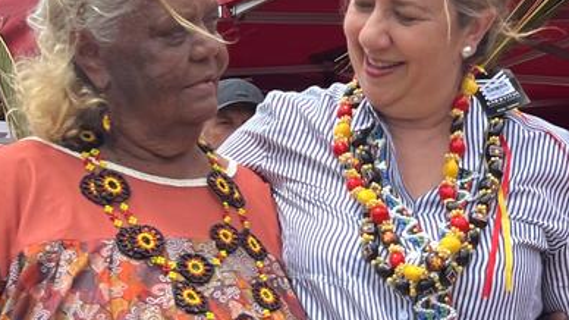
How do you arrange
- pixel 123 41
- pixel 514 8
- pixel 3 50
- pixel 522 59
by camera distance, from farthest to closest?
pixel 522 59, pixel 3 50, pixel 514 8, pixel 123 41

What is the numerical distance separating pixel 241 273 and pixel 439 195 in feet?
1.26

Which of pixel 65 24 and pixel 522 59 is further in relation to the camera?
pixel 522 59

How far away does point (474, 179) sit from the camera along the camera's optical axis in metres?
2.12

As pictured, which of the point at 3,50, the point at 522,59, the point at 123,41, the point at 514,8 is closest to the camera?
the point at 123,41

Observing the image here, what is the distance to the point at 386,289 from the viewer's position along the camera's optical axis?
2034 millimetres

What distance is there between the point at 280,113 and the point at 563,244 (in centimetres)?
58

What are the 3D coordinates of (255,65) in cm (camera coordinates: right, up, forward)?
(-16, 53, 681)

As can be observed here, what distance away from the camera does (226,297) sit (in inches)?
76.7

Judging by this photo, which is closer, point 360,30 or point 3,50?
point 360,30

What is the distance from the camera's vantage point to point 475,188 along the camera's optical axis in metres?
2.11

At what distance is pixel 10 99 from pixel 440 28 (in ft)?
8.86

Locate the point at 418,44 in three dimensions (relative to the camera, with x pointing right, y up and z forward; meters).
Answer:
(0.23, 0.20, 2.04)

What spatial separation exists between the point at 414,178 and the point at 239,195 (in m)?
0.32

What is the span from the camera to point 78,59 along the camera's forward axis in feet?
6.54

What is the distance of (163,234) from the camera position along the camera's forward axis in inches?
77.3

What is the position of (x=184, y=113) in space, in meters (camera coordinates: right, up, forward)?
(-0.17, 0.08, 1.99)

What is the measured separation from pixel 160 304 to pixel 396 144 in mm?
582

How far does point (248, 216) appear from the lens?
7.00 feet

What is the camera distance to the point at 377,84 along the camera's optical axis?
2.11 meters

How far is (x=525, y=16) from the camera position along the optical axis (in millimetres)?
3560

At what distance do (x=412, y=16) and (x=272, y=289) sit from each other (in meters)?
0.52

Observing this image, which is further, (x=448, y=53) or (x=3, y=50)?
(x=3, y=50)
